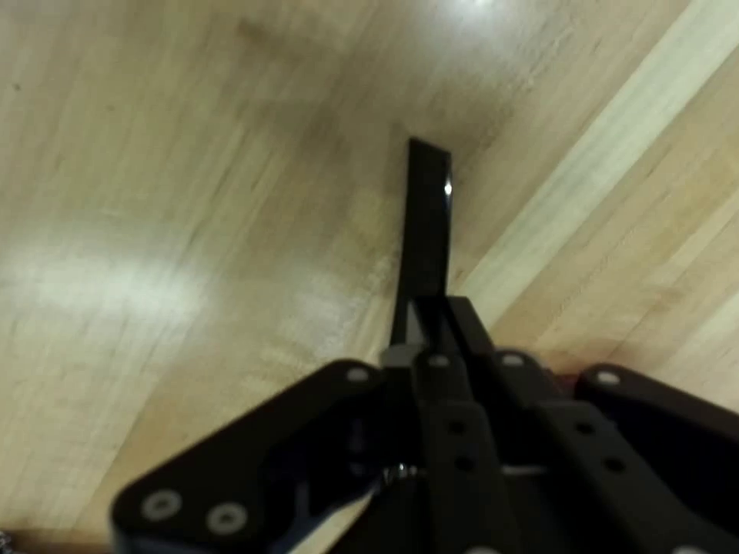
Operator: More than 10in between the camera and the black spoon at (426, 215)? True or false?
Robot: false
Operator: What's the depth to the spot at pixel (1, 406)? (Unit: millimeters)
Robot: around 167mm
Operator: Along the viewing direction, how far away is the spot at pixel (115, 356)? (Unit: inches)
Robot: around 6.7in
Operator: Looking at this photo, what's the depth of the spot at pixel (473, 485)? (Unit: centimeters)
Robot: around 8.1cm
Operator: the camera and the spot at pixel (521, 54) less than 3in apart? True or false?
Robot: false
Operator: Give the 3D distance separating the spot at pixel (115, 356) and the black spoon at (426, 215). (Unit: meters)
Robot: around 0.104m
